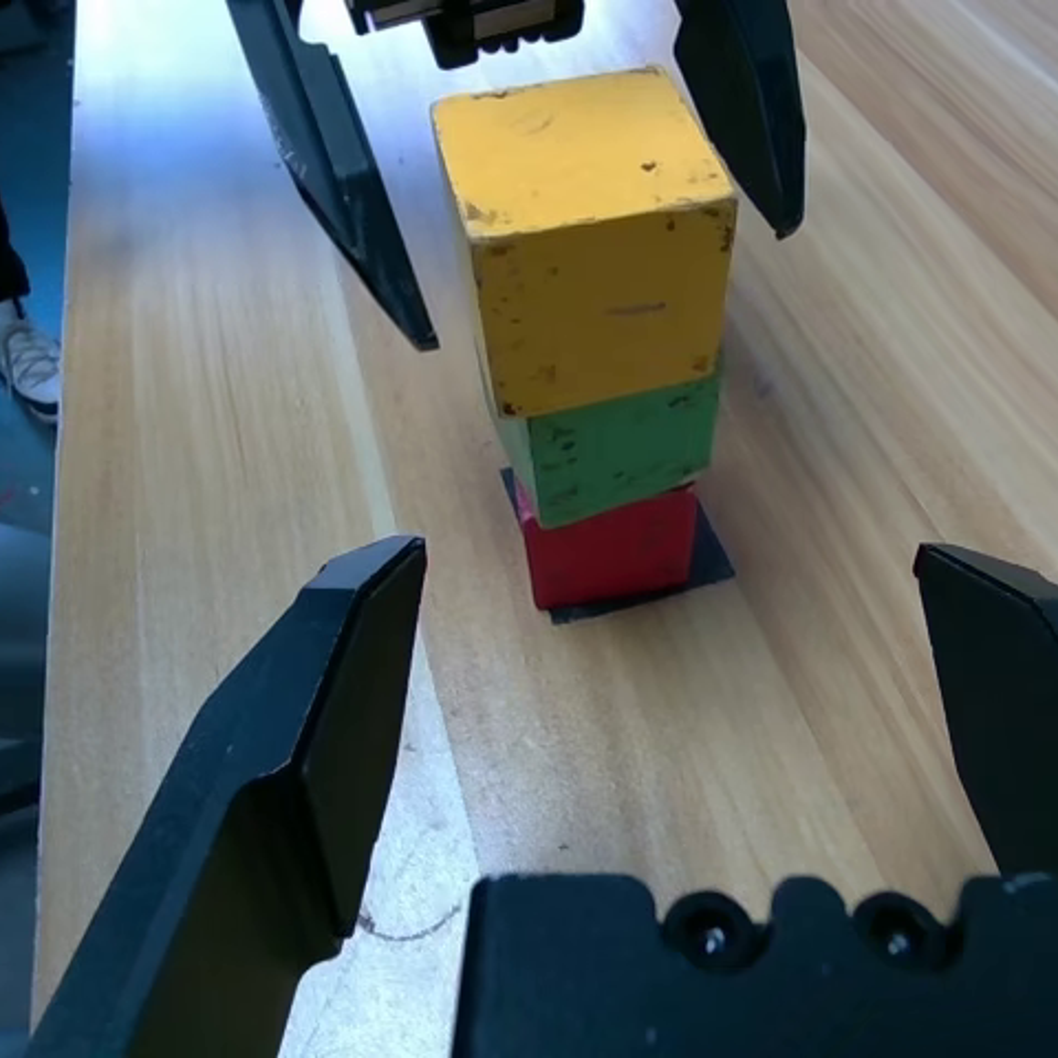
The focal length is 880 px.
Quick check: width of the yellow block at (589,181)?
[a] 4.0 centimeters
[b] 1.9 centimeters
a
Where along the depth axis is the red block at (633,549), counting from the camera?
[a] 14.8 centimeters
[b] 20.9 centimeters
b
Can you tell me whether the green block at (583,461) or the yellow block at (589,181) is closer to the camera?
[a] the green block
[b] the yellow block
b
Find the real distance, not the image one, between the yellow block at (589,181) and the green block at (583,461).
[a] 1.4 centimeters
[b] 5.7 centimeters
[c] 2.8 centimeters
b
